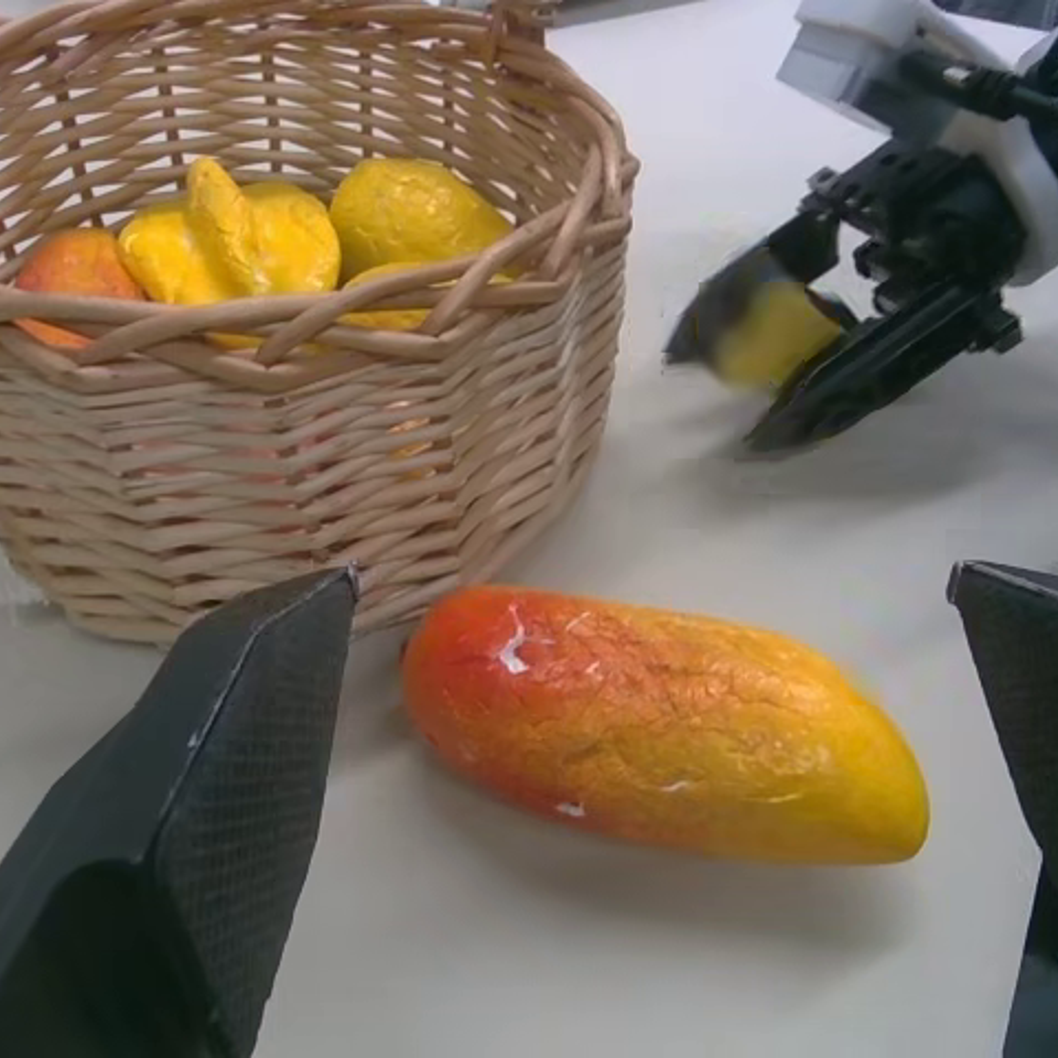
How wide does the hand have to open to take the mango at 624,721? 4.8 centimetres
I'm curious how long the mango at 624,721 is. 11.1 centimetres
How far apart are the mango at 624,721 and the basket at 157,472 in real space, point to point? 11.1 centimetres
